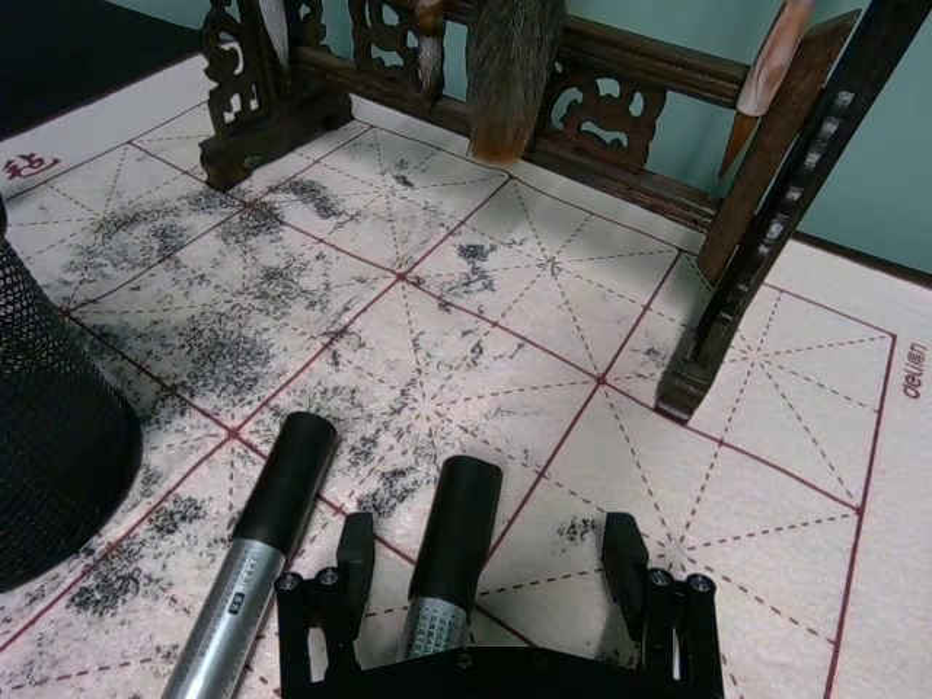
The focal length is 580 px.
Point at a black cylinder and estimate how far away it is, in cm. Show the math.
Position in the image: (460, 523)
Opposite edges: (441, 598), (478, 459)
Apparent size = sqrt((478 - 441)^2 + (598 - 459)^2) = 144 px
Real size ≈ 4.3 cm
Depth = focal length * real size / apparent size = 580 * 4.3 / 144 = 17.3 cm
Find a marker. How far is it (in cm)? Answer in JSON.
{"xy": [270, 527], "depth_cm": 16.7}
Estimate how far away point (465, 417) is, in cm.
21.4
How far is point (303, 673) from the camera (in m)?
0.12
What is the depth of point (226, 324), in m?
0.24
